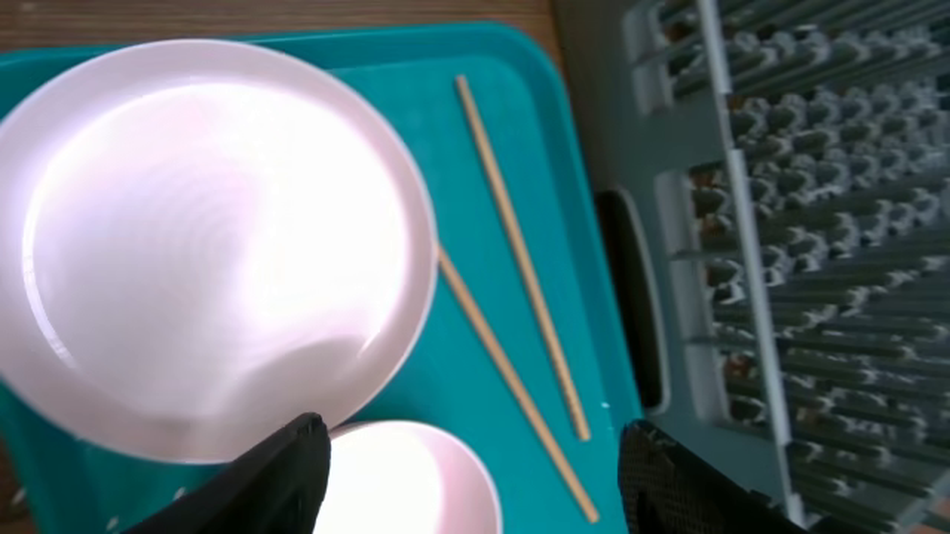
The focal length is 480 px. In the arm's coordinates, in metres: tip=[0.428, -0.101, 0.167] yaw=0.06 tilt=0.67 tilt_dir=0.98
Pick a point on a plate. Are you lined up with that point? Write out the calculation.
Plate: at (218, 220)
Going straight down, the gripper lands at: (330, 351)
Error right in the picture ≈ -0.053 m
Error up in the picture ≈ 0.063 m
Picture right, in the arm's axes = (cos(yaw), sin(yaw)) = (cos(0.06), sin(0.06)) = (0.998, 0.060)
Picture up, in the arm's axes = (-sin(yaw), cos(yaw)) = (-0.060, 0.998)
Move = error right * picture right + error up * picture up = -0.053 * (0.998, 0.060) + 0.063 * (-0.060, 0.998) = (-0.057, 0.060) m
New position = tip + move = (0.428, -0.101) + (-0.057, 0.060) = (0.371, -0.041) m
Distance to move = sqrt((-0.057)^2 + 0.060^2) = 0.083 m
Lined up (within 0.02 m)? 0.083 >= 0.02, so no
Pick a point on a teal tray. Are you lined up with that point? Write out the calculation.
Teal tray: at (97, 488)
Going straight down, the gripper lands at: (330, 351)
Error right in the picture ≈ -0.095 m
Error up in the picture ≈ -0.055 m
Picture right, in the arm's axes = (cos(yaw), sin(yaw)) = (cos(0.06), sin(0.06)) = (0.998, 0.060)
Picture up, in the arm's axes = (-sin(yaw), cos(yaw)) = (-0.060, 0.998)
Move = error right * picture right + error up * picture up = -0.095 * (0.998, 0.060) + (-0.055) * (-0.060, 0.998) = (-0.092, -0.061) m
New position = tip + move = (0.428, -0.101) + (-0.092, -0.061) = (0.336, -0.162) m
Distance to move = sqrt((-0.092)^2 + (-0.061)^2) = 0.110 m
Lined up (within 0.02 m)? 0.110 >= 0.02, so no
